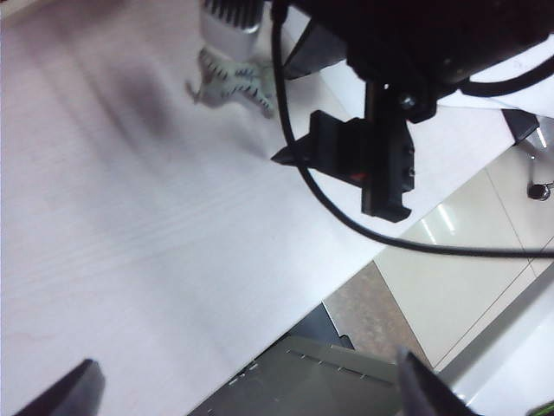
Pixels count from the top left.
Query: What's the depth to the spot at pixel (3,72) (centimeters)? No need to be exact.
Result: 21
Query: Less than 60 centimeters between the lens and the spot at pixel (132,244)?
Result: yes
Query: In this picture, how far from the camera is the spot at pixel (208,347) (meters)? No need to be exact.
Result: 0.24
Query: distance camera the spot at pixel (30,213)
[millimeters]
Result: 207
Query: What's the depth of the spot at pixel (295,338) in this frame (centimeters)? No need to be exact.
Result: 87
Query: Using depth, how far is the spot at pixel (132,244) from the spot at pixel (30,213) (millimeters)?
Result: 53
